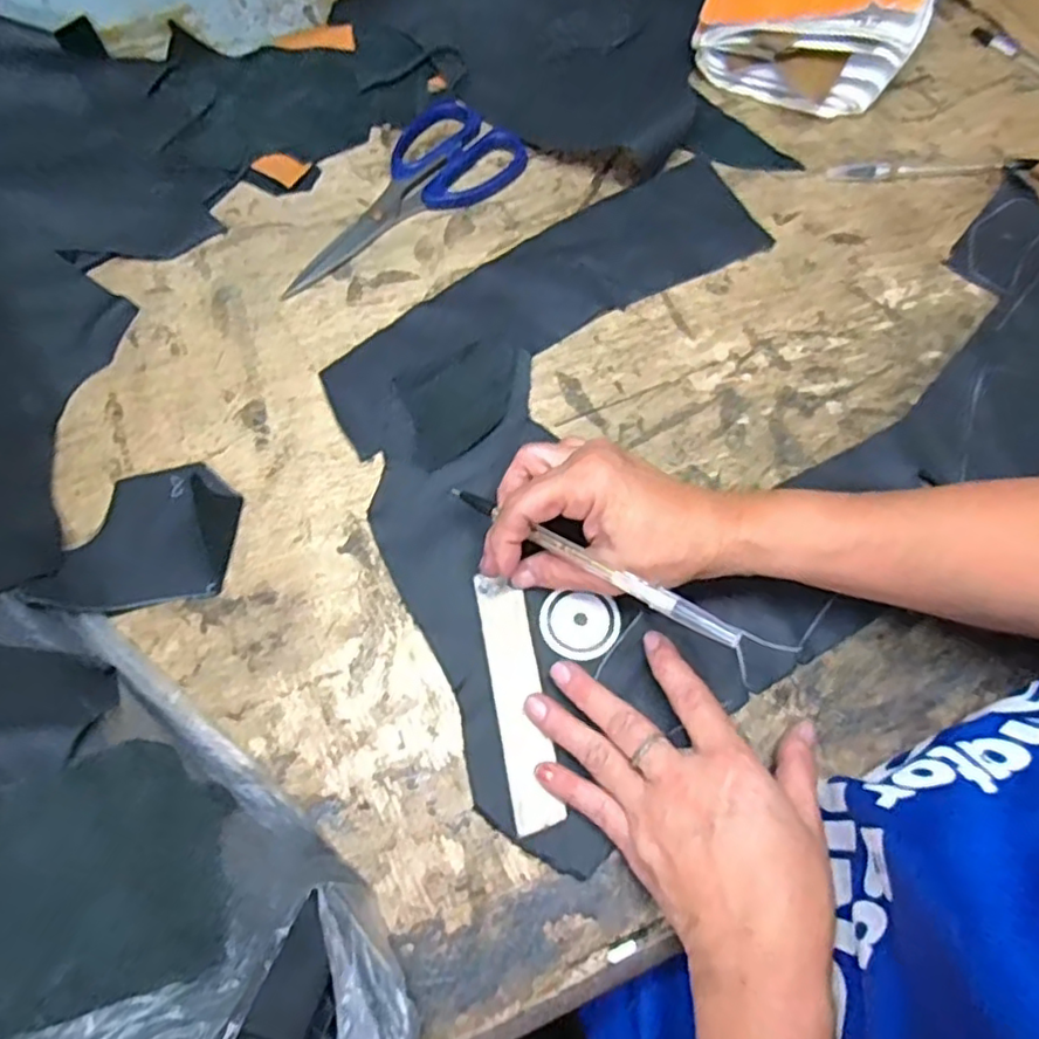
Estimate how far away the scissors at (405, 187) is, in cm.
47.9
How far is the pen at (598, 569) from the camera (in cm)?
34.4
